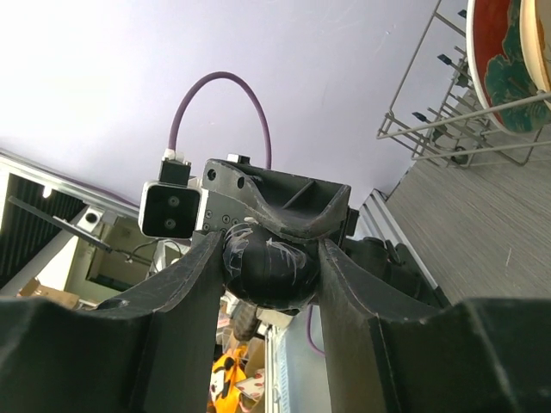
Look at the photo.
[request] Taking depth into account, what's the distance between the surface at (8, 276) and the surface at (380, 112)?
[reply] 468.7 centimetres
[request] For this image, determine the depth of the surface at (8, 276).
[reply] 385.5 centimetres
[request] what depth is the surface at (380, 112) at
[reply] 71.1 centimetres
